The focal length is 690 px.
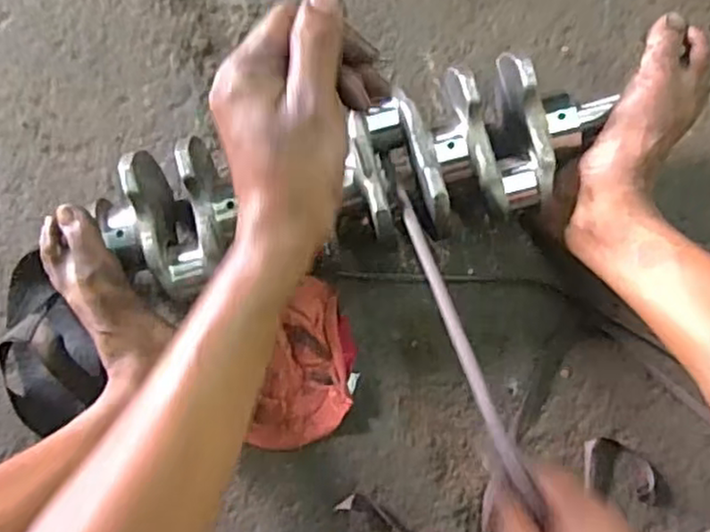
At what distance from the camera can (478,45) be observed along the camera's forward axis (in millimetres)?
750

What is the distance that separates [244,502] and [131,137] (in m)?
0.407

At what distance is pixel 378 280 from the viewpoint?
0.731 meters

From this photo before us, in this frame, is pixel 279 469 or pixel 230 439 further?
pixel 279 469

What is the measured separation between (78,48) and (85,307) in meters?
0.329

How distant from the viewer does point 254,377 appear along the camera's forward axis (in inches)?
13.22

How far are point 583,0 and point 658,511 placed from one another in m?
0.535

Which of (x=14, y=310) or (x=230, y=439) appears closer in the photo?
(x=230, y=439)

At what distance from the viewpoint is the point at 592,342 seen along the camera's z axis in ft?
2.318

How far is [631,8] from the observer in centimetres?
74.3

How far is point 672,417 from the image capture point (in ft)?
2.260

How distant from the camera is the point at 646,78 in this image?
24.20 inches

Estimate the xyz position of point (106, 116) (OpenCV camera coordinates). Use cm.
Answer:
(-27.2, -16.4, 75.9)

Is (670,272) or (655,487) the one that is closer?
(670,272)

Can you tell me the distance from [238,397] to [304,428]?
38.7 cm

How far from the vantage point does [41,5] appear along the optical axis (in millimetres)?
781

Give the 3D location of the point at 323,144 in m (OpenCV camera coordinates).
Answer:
(-0.015, -0.057, 0.323)

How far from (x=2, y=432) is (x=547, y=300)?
23.27 inches

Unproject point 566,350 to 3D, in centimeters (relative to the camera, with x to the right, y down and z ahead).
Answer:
(21.7, 8.7, 71.0)

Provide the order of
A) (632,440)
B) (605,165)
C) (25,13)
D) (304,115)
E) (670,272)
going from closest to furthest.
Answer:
(304,115) → (670,272) → (605,165) → (632,440) → (25,13)

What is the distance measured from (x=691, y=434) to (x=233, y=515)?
0.467 metres

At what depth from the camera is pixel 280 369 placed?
0.708 metres

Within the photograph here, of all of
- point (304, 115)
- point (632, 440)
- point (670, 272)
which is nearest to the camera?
point (304, 115)
